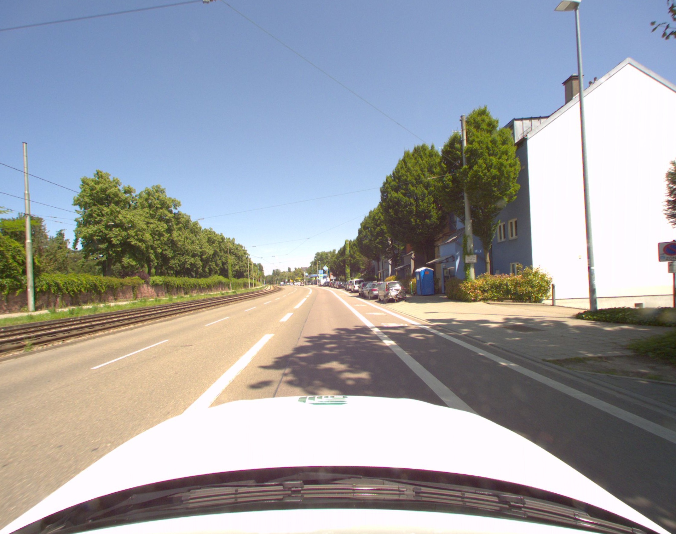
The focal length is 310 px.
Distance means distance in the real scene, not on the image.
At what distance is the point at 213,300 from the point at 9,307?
1563 centimetres

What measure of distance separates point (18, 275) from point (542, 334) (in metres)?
29.5

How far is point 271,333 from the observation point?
29.6ft

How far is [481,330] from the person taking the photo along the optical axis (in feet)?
30.4

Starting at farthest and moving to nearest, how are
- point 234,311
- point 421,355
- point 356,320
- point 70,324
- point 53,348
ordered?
point 234,311, point 70,324, point 356,320, point 53,348, point 421,355

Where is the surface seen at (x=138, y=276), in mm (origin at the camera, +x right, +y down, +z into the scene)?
(-24096, 1153, 35407)

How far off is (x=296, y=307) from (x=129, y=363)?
464 inches

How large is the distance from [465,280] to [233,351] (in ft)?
49.5

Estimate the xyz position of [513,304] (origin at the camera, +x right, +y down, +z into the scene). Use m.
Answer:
(9.08, 1.94, 16.45)

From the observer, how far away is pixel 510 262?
20440mm

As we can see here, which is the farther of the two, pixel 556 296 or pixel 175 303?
pixel 175 303

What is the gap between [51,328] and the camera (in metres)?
12.5

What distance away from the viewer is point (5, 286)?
18289mm

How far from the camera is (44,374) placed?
541 cm

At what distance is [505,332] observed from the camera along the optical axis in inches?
343

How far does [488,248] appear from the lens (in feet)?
62.3

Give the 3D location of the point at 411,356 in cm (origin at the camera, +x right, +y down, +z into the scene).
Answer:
(146, 178, 617)

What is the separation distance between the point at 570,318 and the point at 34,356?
51.1 feet

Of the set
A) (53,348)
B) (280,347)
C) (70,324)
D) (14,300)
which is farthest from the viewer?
(14,300)

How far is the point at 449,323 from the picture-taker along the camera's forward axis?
35.7ft

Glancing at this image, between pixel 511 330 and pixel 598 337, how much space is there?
1.89 m

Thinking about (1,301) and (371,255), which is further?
(371,255)

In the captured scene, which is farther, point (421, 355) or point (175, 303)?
point (175, 303)
